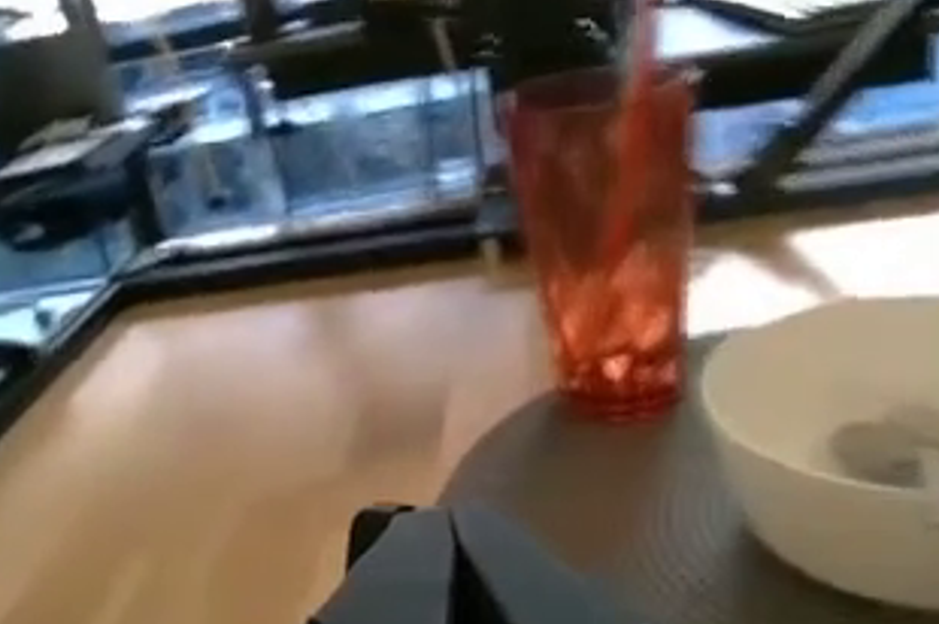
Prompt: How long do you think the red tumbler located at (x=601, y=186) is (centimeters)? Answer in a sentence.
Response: The maximum extent of the red tumbler located at (x=601, y=186) is roughly 16.9 centimeters.

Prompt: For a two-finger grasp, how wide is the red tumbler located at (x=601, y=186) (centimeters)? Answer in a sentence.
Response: The physical width of the red tumbler located at (x=601, y=186) comes out to 7.3 centimeters.

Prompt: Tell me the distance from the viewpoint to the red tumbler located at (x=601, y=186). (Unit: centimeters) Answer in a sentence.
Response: From where the picture was taken, the red tumbler located at (x=601, y=186) is about 43.3 centimeters away.

